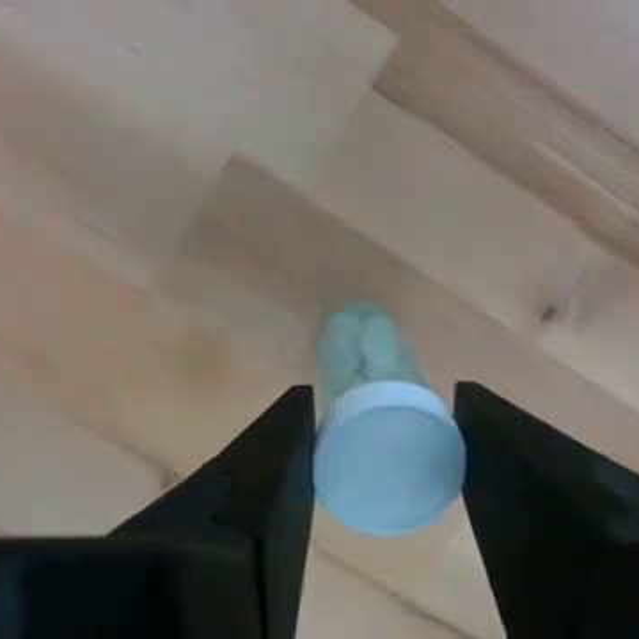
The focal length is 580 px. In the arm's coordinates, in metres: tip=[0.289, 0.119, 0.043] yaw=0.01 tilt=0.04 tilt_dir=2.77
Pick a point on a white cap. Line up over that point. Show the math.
White cap: at (389, 458)
Where the gripper would land: (398, 413)
Error right in the image ≈ -0.002 m
Error up in the image ≈ -0.002 m
Image right, in the arm's axes = (cos(yaw), sin(yaw)) = (cos(0.01), sin(0.01)) = (1.000, 0.010)
Image up, in the arm's axes = (-sin(yaw), cos(yaw)) = (-0.010, 1.000)
Move = error right * image right + error up * image up = -0.002 * (1.000, 0.010) + (-0.002) * (-0.010, 1.000) = (-0.002, -0.002) m
Goal = tip + move = (0.289, 0.119) + (-0.002, -0.002) = (0.287, 0.117) m
Distance to move = sqrt((-0.002)^2 + (-0.002)^2) = 0.003 m
Lined up before the move (within 0.02 m)? 0.003 < 0.02, so yes
